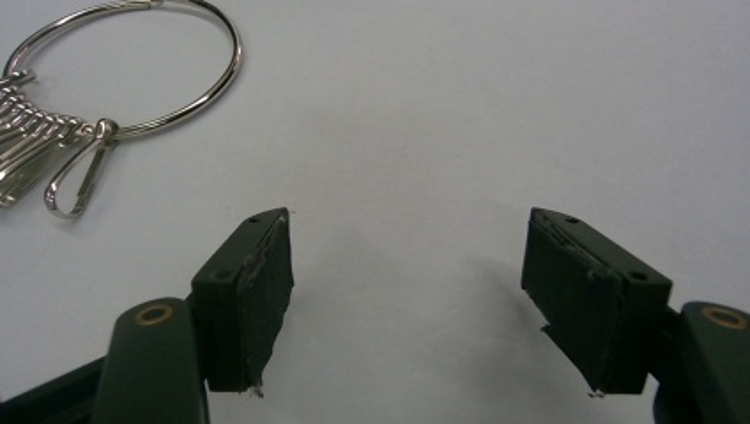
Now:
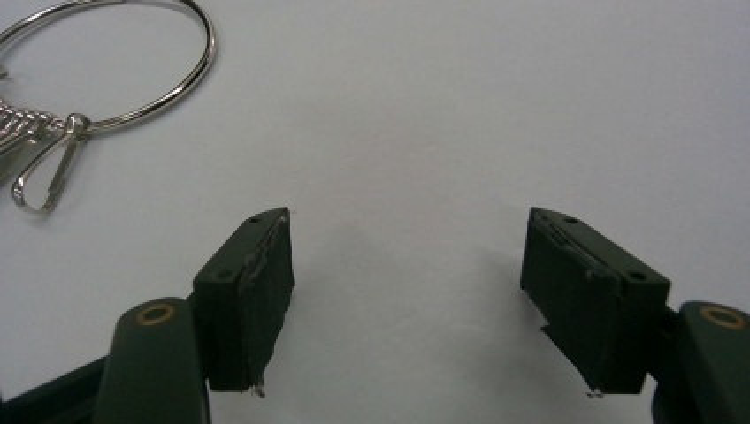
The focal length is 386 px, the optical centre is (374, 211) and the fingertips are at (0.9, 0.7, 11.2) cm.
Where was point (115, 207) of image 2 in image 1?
[144, 213]
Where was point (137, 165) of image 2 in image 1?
[164, 171]
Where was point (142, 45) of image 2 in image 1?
[168, 51]
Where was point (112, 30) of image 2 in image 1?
[138, 36]
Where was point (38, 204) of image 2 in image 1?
[67, 208]
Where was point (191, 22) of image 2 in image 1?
[218, 30]
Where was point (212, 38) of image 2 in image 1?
[238, 46]
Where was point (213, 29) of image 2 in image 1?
[239, 37]
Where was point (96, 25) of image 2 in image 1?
[123, 30]
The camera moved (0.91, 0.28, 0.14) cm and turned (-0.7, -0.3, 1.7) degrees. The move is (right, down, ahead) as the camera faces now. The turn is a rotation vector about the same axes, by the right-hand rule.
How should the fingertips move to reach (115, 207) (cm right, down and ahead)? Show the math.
In image 1: (144, 213)
Lens distortion: small
Corrected for the turn = (144, 213) rotated by (0.7, 0.3, -1.7) degrees = (147, 215)
Parallax in x = 147 - 115 = 32 px
Pixels from centre = 147 - 374 = -227 px
Depth = (focal length × move right - pixels from centre × move ahead) / parallax = (386 × 0.91 - (-227) × 0.14) / 32 = (351.26 - (-31.78)) / 32 = 383.04 / 32 = 12.0 cm
Right of the camera = (x - centre x) × depth / focal length = (115 - 374) × 12.0 / 386 = -8.1 cm
Down from the camera = (y - centre y) × depth / focal length = (207 - 211) × 12.0 / 386 = -0.1 cm
From the fingertips = (right, down, depth) - fingertips = (-8.1, -0.1, 12.0) - (0.9, 0.7, 11.2) = (-9.0, -0.8, 0.8) cm
Between the fingers? no
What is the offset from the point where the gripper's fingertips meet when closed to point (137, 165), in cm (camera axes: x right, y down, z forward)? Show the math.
In image 1: (164, 171)
Lens distortion: small
Corrected for the turn = (164, 171) rotated by (0.7, 0.3, -1.7) degrees = (165, 173)
Parallax in x = 165 - 137 = 28 px
Pixels from centre = 165 - 374 = -209 px
Depth = (focal length × move right - pixels from centre × move ahead) / parallax = (386 × 0.91 - (-209) × 0.14) / 28 = (351.26 - (-29.26)) / 28 = 380.52 / 28 = 13.6 cm
Right of the camera = (x - centre x) × depth / focal length = (137 - 374) × 13.6 / 386 = -8.4 cm
Down from the camera = (y - centre y) × depth / focal length = (165 - 211) × 13.6 / 386 = -1.6 cm
From the fingertips = (right, down, depth) - fingertips = (-8.4, -1.6, 13.6) - (0.9, 0.7, 11.2) = (-9.3, -2.3, 2.4) cm
Between the fingers? no
